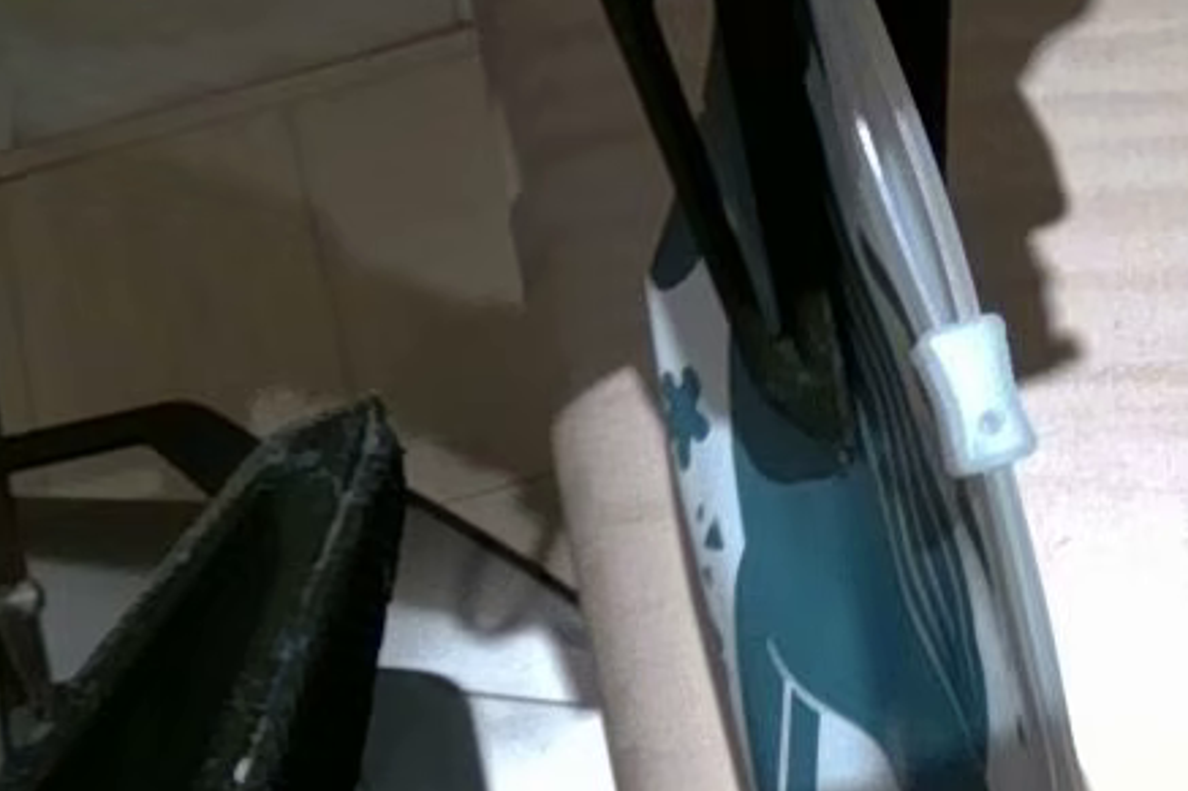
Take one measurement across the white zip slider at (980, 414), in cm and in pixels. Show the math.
Physical size ≈ 1.3 cm
Endpoints: (954, 324), (997, 472)
Size in pixels = √((997 − 954)² + (472 − 324)²) = 154 px
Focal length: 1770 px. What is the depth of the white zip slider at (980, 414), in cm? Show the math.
Depth = focal length × physical size / size in pixels = 1770 × 1.3 / 154 = 14.9 cm
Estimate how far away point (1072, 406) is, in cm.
30.2
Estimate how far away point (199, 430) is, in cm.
89.4
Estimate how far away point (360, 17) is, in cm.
121.5
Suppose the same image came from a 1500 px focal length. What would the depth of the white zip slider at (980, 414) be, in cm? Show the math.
Depth = focal length × physical size / size in pixels = 1500 × 1.3 / 154 = 12.7 cm
